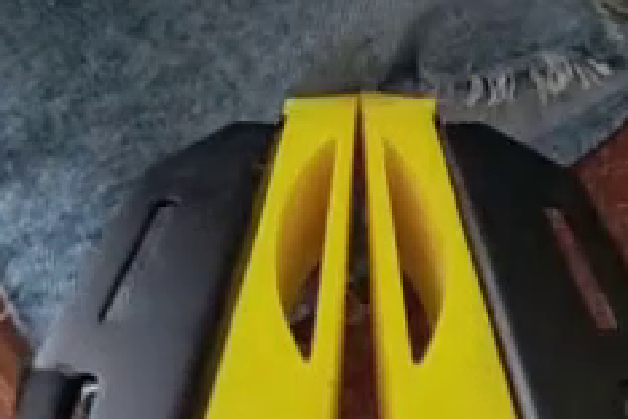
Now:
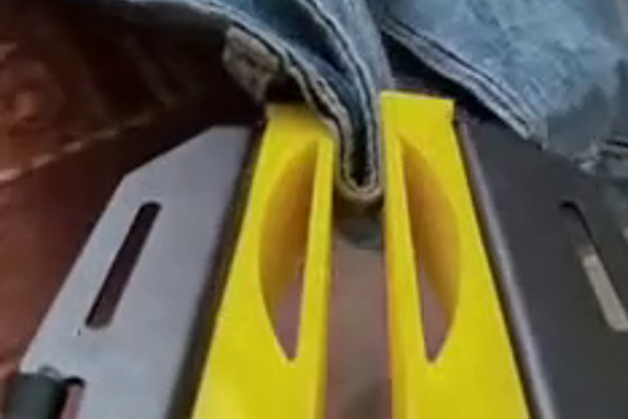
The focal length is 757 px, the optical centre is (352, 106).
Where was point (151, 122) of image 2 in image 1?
out of view
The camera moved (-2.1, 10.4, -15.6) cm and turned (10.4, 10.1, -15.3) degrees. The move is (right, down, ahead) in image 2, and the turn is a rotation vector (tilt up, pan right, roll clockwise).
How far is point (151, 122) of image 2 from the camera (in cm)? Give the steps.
Same point in image 1: out of view, so can't triangulate
Depth ≈ 31.7 cm
